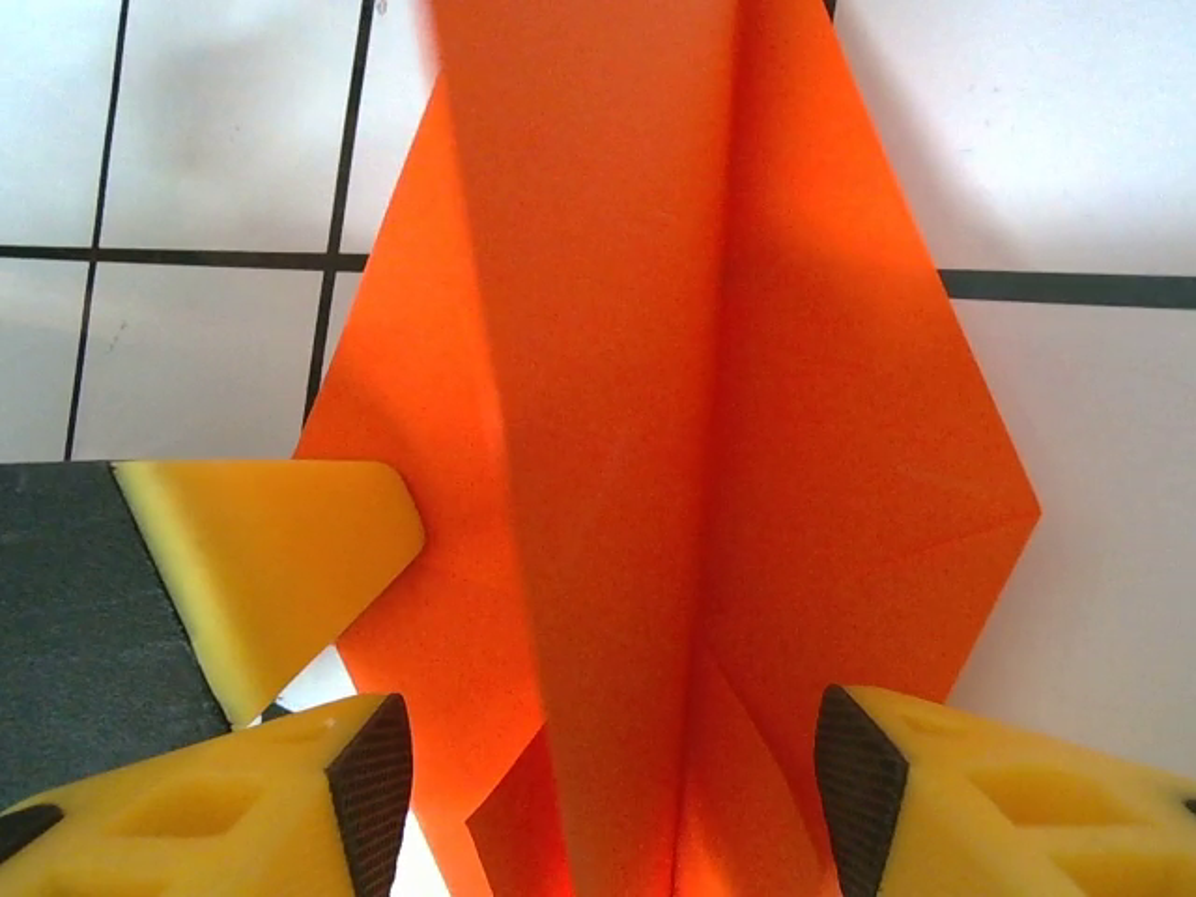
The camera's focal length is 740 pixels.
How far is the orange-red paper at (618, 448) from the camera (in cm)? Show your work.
Physical size ≈ 11.0 cm
Endpoints: (301, 448), (1011, 448)
Size in pixels = 1011 − 301 = 710 px
Distance = focal length × physical size ÷ size in pixels = 740 × 11.0 ÷ 710 = 11.5 cm
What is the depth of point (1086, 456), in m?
0.092
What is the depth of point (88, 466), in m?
0.086
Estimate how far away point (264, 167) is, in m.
0.173
